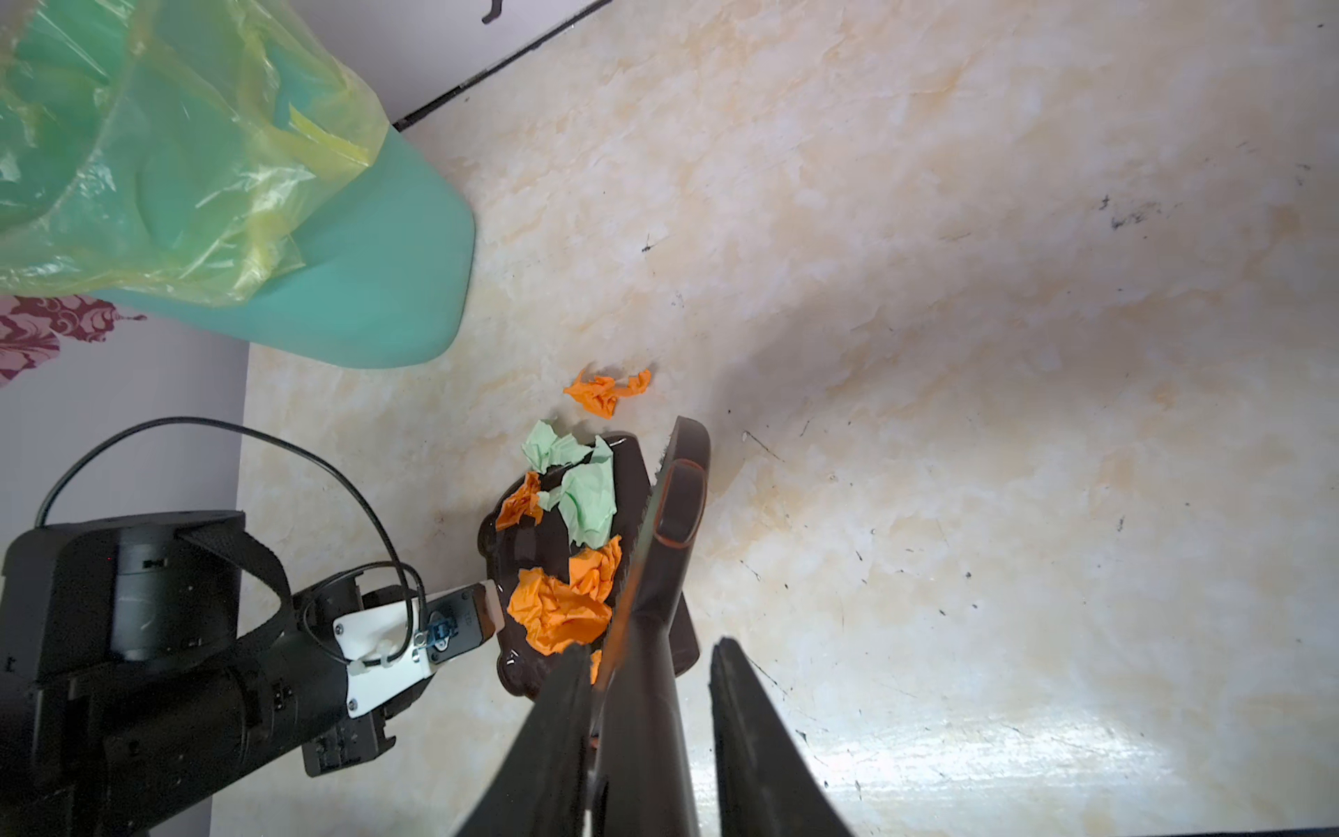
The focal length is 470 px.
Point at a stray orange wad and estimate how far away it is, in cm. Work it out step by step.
Pixel: (605, 388)
Edge pixels: (568, 395), (642, 393)
Span in pixels = sqrt((642 - 568)^2 + (395 - 393)^2) = 74 px
True span: about 6.3 cm
Distance from the camera = focal length * true span / span in pixels = 470 * 6.3 / 74 = 40.0 cm
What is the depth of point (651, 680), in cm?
8.2
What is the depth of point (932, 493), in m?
0.296
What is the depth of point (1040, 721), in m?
0.254
